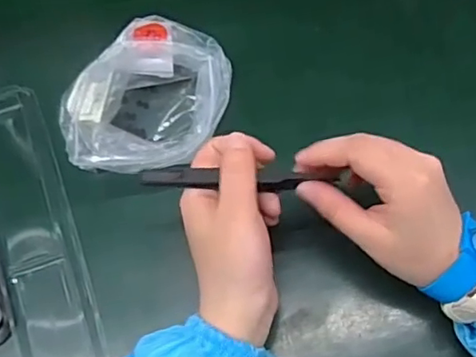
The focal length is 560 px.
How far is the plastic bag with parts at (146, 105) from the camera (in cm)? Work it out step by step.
Opposite edges: (63, 95), (230, 95)
Real span ≈ 11.8 cm
Span in pixels = 230 − 63 = 167 px
Depth = focal length × real span ÷ span in pixels = 560 × 11.8 ÷ 167 = 39.6 cm
